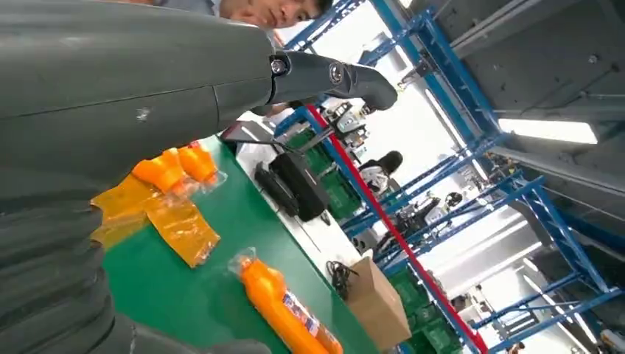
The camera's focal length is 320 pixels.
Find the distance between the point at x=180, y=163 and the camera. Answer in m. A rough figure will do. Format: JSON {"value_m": 0.59}
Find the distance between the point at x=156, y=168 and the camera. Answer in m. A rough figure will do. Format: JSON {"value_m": 0.51}
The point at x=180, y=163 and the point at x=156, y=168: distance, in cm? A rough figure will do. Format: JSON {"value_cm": 8}
